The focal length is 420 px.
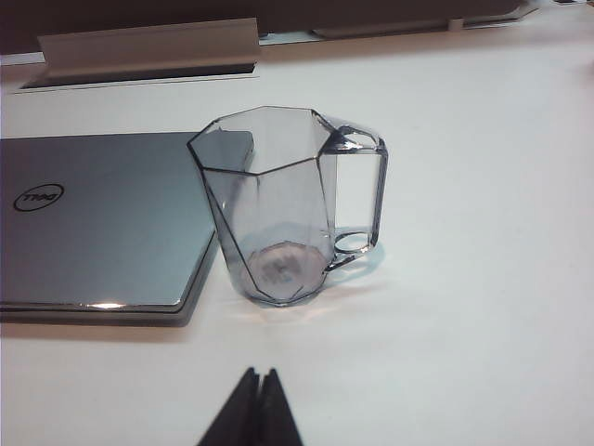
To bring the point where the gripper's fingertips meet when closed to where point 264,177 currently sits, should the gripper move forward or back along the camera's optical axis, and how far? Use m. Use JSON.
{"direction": "forward", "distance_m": 0.104}

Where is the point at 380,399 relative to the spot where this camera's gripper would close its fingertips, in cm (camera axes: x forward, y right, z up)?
(11.7, 4.8, -5.2)

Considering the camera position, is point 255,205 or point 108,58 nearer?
point 255,205

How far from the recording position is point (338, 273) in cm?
28.5

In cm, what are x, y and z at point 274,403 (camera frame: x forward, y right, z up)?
(8.6, -0.6, -3.7)

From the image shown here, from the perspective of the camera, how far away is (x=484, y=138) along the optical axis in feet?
1.346

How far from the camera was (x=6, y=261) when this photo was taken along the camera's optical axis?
0.296 meters

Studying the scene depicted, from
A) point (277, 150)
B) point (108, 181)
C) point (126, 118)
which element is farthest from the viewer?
point (126, 118)

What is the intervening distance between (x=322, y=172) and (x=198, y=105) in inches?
14.95

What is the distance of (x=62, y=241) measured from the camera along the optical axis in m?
0.309

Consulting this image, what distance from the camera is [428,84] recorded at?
0.531 metres

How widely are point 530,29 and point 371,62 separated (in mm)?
278

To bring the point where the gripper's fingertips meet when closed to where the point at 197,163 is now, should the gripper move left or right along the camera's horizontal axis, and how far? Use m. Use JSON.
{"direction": "left", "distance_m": 0.044}

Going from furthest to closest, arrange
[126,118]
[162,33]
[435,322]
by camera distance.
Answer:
[162,33] → [126,118] → [435,322]

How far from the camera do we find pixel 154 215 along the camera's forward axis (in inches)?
12.79

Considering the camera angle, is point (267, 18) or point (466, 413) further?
point (267, 18)

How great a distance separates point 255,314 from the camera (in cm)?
26.3

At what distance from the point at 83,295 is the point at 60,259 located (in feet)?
0.149

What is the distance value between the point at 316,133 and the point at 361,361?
13.1cm

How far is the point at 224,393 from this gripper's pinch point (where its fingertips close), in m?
0.141

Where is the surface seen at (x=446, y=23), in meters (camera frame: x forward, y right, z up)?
(0.696, 0.237, 0.324)

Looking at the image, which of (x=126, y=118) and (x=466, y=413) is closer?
(x=466, y=413)

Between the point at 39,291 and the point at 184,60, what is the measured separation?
1.743 ft

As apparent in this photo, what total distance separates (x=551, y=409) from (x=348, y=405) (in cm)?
9.6

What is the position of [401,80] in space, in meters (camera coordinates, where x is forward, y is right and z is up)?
(0.548, 0.128, 0.183)

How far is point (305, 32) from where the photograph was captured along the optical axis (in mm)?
746

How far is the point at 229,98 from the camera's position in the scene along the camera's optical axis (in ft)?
1.808
